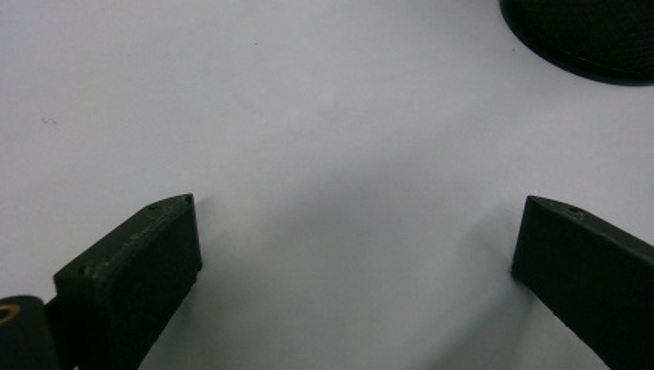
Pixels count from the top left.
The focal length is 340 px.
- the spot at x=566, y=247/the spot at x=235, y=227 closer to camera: The spot at x=566, y=247
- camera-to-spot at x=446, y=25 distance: 0.14 metres
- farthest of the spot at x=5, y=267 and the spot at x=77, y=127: The spot at x=77, y=127
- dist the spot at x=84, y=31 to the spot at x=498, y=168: 0.18 metres
